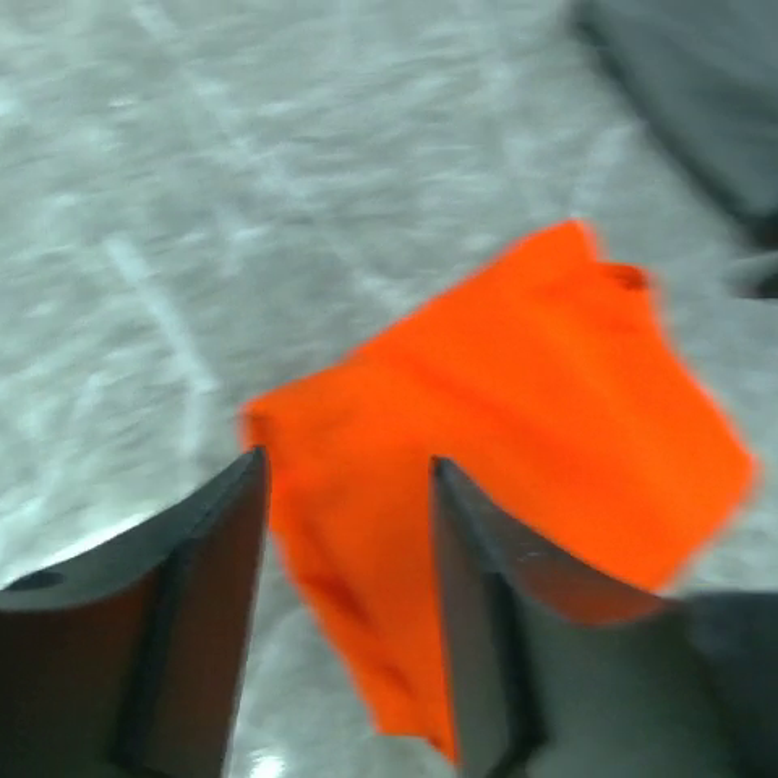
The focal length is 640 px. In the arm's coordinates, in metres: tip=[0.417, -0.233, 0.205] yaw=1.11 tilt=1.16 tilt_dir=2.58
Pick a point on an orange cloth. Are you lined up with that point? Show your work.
Orange cloth: pixel (535, 376)
Going straight down, the gripper lands at: (282, 518)
Offset right in the image ~ 0.140 m
Offset up in the image ~ 0.084 m
Image right, in the arm's axes = (cos(yaw), sin(yaw)) = (cos(1.11), sin(1.11)) = (0.445, 0.896)
Image up, in the arm's axes = (-sin(yaw), cos(yaw)) = (-0.896, 0.445)
Move = offset right * image right + offset up * image up = 0.140 * (0.445, 0.896) + 0.084 * (-0.896, 0.445) = (-0.013, 0.163) m
Goal = tip + move = (0.417, -0.233) + (-0.013, 0.163) = (0.404, -0.070) m
Distance to move = sqrt((-0.013)**2 + 0.163**2) = 0.164 m
Lined up (within 0.02 m)? 0.164 >= 0.02, so no
